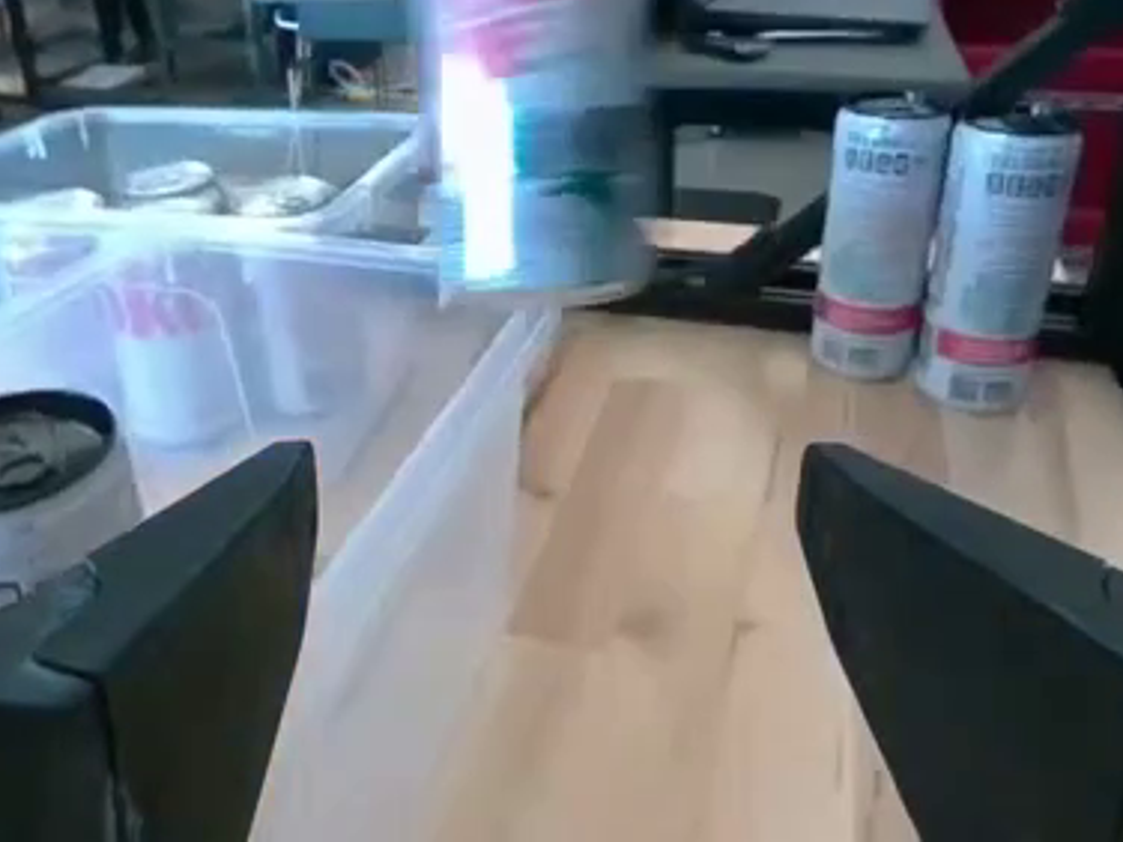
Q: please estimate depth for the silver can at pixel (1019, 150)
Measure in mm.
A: The silver can at pixel (1019, 150) sits about 456 mm away.
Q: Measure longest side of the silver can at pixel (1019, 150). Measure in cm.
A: That's around 15.6 cm.
